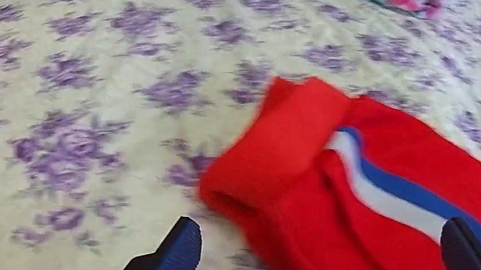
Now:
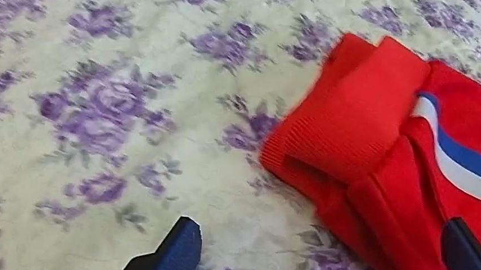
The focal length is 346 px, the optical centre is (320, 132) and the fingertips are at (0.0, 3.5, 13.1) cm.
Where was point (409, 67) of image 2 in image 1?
[329, 103]
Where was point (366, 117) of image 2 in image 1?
[277, 153]
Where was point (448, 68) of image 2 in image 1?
[375, 101]
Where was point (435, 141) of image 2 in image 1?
[351, 171]
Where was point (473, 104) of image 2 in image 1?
[402, 133]
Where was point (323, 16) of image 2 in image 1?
[264, 60]
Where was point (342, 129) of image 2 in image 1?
[254, 165]
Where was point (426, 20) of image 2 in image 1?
[367, 55]
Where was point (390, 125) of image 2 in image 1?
[300, 158]
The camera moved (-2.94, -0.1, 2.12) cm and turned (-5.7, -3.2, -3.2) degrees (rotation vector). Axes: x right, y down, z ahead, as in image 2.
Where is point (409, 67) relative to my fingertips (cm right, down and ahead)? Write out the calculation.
In image 1: (329, 103)
Lens distortion: small
Corrected for the turn = (329, 103) rotated by (5.7, 3.2, 3.2) degrees = (351, 69)
Parallax in x = 351 − 409 = -58 px
Pixels from centre = 351 − 320 = 31 px
Depth = (focal length × move right − pixels from centre × move ahead) ÷ parallax = (346 × (-2.94) − 31 × 2.12) ÷ (-58) = (-1017.24 − 65.72) ÷ (-58) = -1082.96 ÷ (-58) = 18.7 cm
Right of the camera ≈ 5.0 cm
Down from the camera ≈ -3.6 cm
From the fingertips = (right, down, depth) − fingertips = (5.0, -3.6, 18.7) − (0.0, 3.5, 13.1) = (5.0, -7.1, 5.6) cm
Between the fingers? no
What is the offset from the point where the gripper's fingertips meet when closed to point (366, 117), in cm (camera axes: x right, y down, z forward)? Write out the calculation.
In image 1: (277, 153)
Lens distortion: small
Corrected for the turn = (277, 153) rotated by (5.7, 3.2, 3.2) degrees = (296, 117)
Parallax in x = 296 − 366 = -70 px
Pixels from centre = 296 − 320 = -24 px
Depth = (focal length × move right − pixels from centre × move ahead) ÷ parallax = (346 × (-2.94) − (-24) × 2.12) ÷ (-70) = (-1017.24 − (-50.88)) ÷ (-70) = -966.36 ÷ (-70) = 13.8 cm
Right of the camera = (x − centre x) × depth ÷ focal length = (366 − 320) × 13.8 ÷ 346 = 1.8 cm
Down from the camera = (y − centre y) × depth ÷ focal length = (117 − 132) × 13.8 ÷ 346 = -0.6 cm
From the fingertips = (right, down, depth) − fingertips = (1.8, -0.6, 13.8) − (0.0, 3.5, 13.1) = (1.8, -4.1, 0.7) cm
Between the fingers? no
